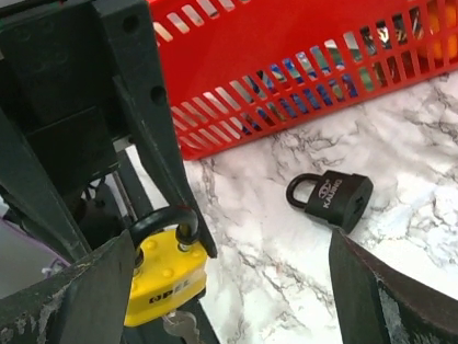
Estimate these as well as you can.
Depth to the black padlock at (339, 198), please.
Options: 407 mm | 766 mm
407 mm
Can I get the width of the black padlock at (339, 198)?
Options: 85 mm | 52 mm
52 mm
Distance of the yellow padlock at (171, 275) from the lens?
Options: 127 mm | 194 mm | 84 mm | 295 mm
194 mm
